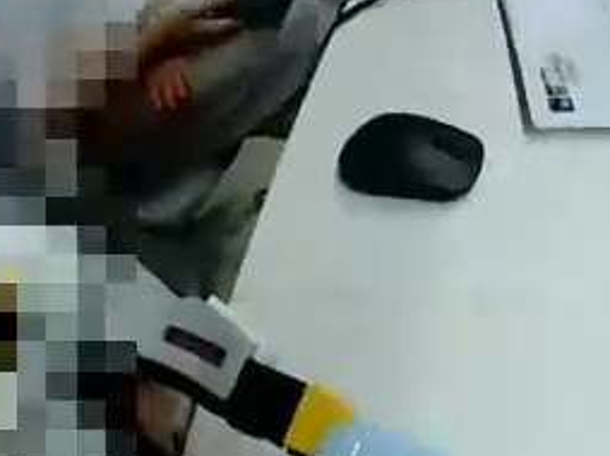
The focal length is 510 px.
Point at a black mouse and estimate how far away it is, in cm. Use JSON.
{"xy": [399, 154], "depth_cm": 32.1}
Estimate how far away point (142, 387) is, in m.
0.174
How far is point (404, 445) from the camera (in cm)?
12.4
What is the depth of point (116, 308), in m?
0.162
